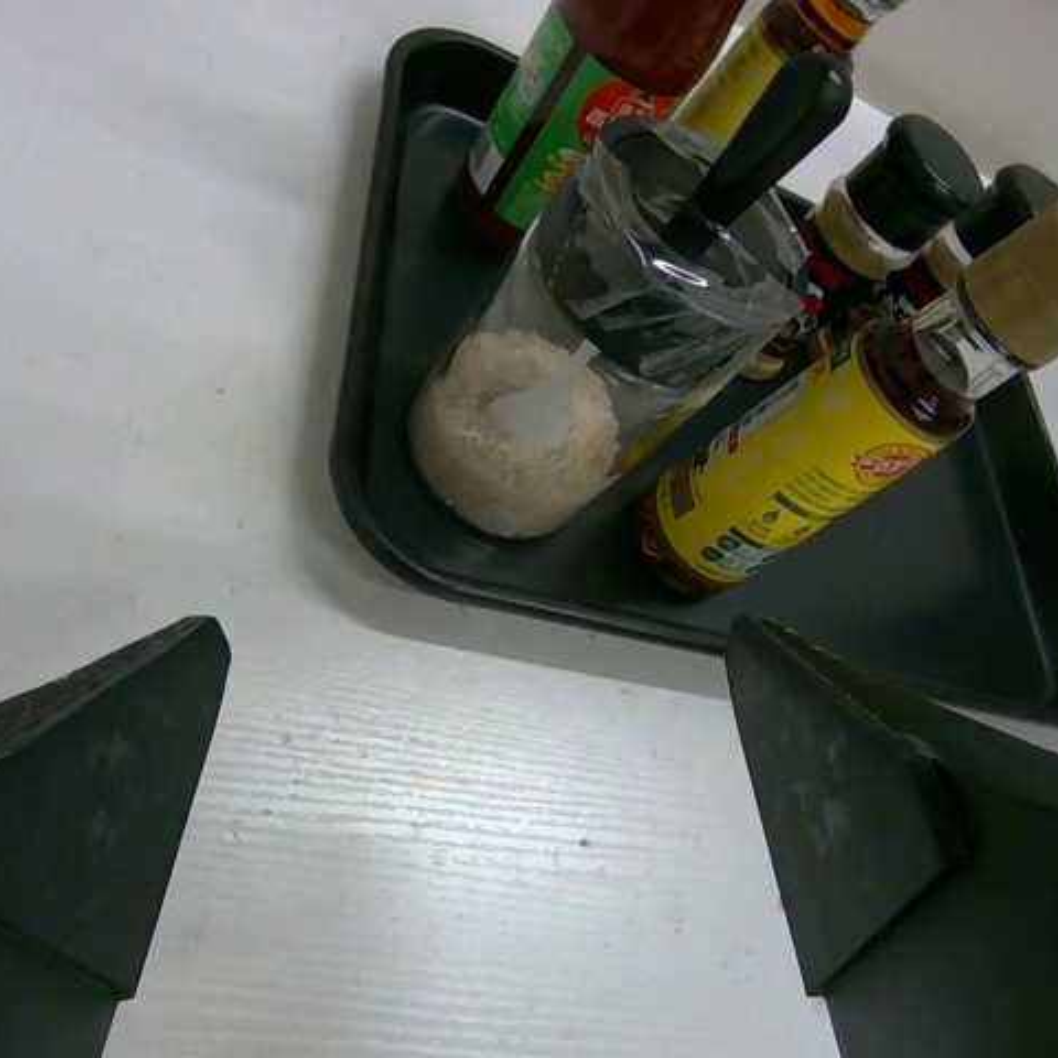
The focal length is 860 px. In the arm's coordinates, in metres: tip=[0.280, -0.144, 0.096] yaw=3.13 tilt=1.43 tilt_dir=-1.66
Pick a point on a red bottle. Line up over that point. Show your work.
Red bottle: at (607, 60)
Where the gripper would land: (322, 759)
Offset right in the picture: about 0.037 m
Offset up in the picture: about 0.190 m
Picture right, in the arm's axes = (cos(yaw), sin(yaw)) = (cos(3.13), sin(3.13)) = (-1.000, 0.012)
Picture up, in the arm's axes = (-sin(yaw), cos(yaw)) = (-0.012, -1.000)
Move = offset right * picture right + offset up * picture up = 0.037 * (-1.000, 0.012) + 0.190 * (-0.012, -1.000) = (-0.039, -0.190) m
Goal = tip + move = (0.280, -0.144) + (-0.039, -0.190) = (0.241, -0.334) m
Length of the move = sqrt((-0.039)^2 + (-0.190)^2) = 0.194 m
Lined up before the move (within 0.02 m)? 0.194 >= 0.02, so no
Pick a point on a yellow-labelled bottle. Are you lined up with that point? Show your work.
Yellow-labelled bottle: at (891, 397)
Where the gripper would land: (322, 759)
Offset right in the picture: about 0.100 m
Offset up in the picture: about 0.074 m
Picture right, in the arm's axes = (cos(yaw), sin(yaw)) = (cos(3.13), sin(3.13)) = (-1.000, 0.012)
Picture up, in the arm's axes = (-sin(yaw), cos(yaw)) = (-0.012, -1.000)
Move = offset right * picture right + offset up * picture up = 0.100 * (-1.000, 0.012) + 0.074 * (-0.012, -1.000) = (-0.101, -0.073) m
Goal = tip + move = (0.280, -0.144) + (-0.101, -0.073) = (0.179, -0.217) m
Length of the move = sqrt((-0.101)^2 + (-0.073)^2) = 0.125 m
Lined up (within 0.02 m)? 0.125 >= 0.02, so no
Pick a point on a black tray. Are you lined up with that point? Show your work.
Black tray: at (953, 585)
Where the gripper would land: (322, 759)
Offset right in the picture: about 0.262 m
Offset up in the picture: about 0.105 m
Picture right, in the arm's axes = (cos(yaw), sin(yaw)) = (cos(3.13), sin(3.13)) = (-1.000, 0.012)
Picture up, in the arm's axes = (-sin(yaw), cos(yaw)) = (-0.012, -1.000)
Move = offset right * picture right + offset up * picture up = 0.262 * (-1.000, 0.012) + 0.105 * (-0.012, -1.000) = (-0.263, -0.102) m
Goal = tip + move = (0.280, -0.144) + (-0.263, -0.102) = (0.017, -0.246) m
Length of the move = sqrt((-0.263)^2 + (-0.102)^2) = 0.282 m
Lined up (within 0.02 m)? 0.282 >= 0.02, so no
